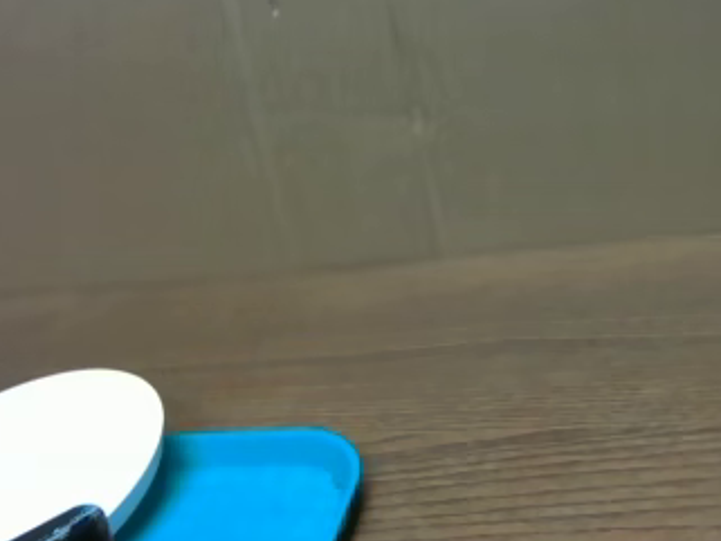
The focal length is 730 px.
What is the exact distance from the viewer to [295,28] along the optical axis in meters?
0.604

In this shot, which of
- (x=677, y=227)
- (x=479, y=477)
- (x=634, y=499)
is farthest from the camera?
(x=677, y=227)

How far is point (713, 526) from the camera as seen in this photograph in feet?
0.991

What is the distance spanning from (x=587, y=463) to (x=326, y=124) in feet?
1.241

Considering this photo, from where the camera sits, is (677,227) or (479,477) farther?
(677,227)

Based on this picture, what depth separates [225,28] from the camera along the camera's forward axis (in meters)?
0.623

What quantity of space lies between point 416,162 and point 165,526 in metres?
0.348

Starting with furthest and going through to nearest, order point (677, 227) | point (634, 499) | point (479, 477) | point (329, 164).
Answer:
point (329, 164) > point (677, 227) > point (479, 477) > point (634, 499)

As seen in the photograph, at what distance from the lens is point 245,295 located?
2.213ft

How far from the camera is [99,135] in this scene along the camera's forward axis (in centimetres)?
70.9

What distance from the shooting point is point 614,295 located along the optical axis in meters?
0.509

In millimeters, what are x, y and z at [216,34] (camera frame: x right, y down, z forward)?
(-116, -196, 628)

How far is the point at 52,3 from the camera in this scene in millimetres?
665

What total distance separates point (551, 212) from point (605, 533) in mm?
331

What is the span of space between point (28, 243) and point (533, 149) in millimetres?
524

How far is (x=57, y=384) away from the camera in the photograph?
49.9 centimetres

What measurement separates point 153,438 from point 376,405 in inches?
5.12

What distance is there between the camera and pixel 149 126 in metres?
0.688

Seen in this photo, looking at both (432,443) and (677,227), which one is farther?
(677,227)

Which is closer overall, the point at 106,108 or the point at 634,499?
the point at 634,499

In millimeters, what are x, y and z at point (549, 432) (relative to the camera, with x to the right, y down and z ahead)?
(104, 89, 390)

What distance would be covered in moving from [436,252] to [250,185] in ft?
0.589

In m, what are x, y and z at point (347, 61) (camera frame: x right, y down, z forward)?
(-0.009, -0.170, 0.601)
